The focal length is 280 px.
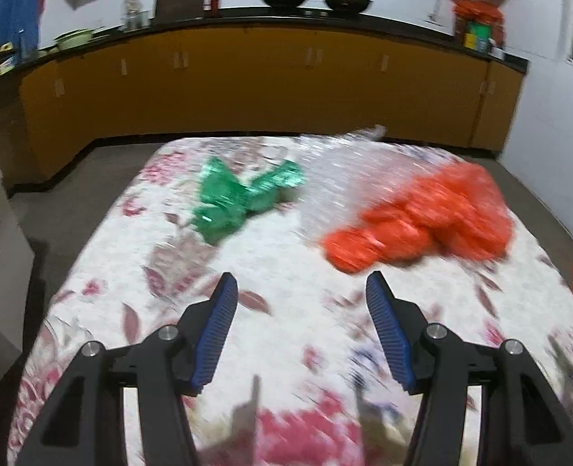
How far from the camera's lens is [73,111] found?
4.125 feet

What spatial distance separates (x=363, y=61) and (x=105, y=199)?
1557mm

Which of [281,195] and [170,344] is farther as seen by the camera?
[281,195]

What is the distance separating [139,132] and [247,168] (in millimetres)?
1609

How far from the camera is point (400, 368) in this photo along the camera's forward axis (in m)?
0.071

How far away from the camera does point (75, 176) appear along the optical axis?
1320mm

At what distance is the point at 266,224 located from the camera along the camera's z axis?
285 millimetres

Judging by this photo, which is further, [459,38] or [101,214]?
[459,38]

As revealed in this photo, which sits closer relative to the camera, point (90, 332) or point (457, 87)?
point (90, 332)

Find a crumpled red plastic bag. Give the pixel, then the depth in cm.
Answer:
(427, 223), 23.2 cm

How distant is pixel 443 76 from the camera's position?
4.282 ft

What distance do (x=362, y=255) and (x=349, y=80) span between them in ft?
4.804

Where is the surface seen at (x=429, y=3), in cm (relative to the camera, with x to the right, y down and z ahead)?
(107.3, -173.2, 136.4)

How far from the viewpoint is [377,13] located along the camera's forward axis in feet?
4.870

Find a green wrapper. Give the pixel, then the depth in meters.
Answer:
[237,195], 0.276 meters

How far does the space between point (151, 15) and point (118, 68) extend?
2.095 feet

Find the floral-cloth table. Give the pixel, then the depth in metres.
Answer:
(296, 323), 0.199 metres

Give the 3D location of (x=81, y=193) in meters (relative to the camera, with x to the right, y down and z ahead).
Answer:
(-1.113, -0.185, 1.195)

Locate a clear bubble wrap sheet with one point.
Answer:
(341, 182)

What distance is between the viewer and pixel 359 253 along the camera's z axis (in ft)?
0.780

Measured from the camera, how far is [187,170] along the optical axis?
36.4 cm
